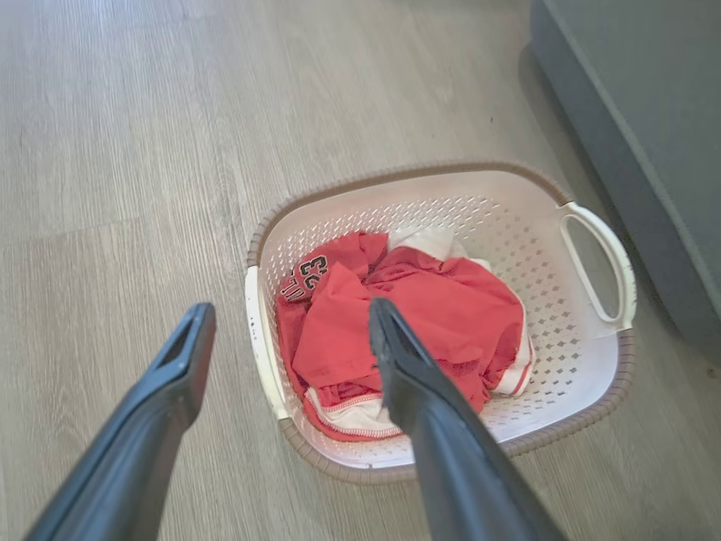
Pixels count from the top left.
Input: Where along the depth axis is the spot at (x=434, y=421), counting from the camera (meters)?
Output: 0.073 m.
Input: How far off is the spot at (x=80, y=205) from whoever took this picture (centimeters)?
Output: 44.4 cm.
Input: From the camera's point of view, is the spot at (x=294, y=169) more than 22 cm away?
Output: Yes.
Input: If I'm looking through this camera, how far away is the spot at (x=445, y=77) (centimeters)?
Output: 60.0 cm.
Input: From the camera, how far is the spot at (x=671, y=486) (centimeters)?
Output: 48.1 cm.
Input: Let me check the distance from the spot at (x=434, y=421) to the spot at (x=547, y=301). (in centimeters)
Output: 37.7 cm.
